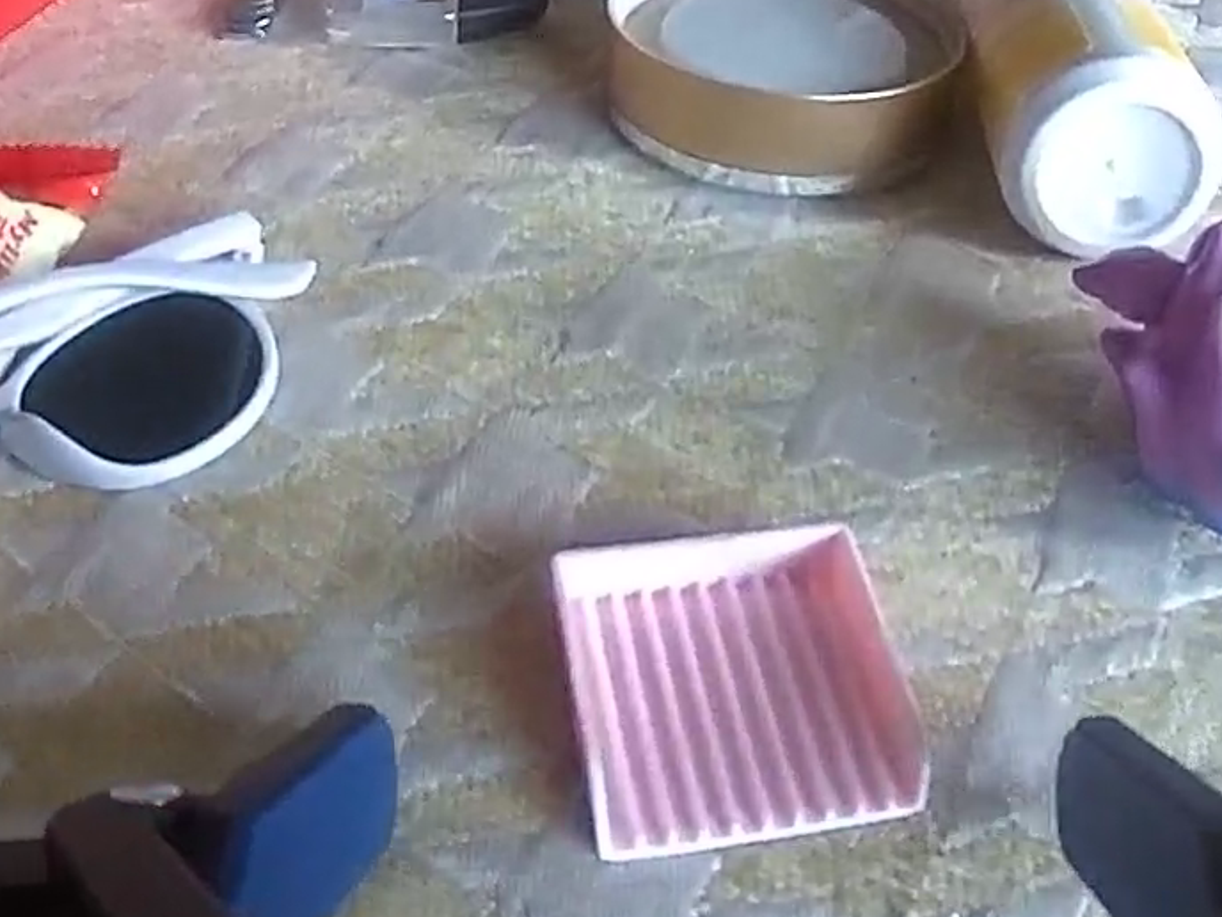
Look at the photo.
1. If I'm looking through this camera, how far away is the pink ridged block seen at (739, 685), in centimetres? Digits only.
17.2
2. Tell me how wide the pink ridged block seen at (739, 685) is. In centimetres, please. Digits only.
4.2
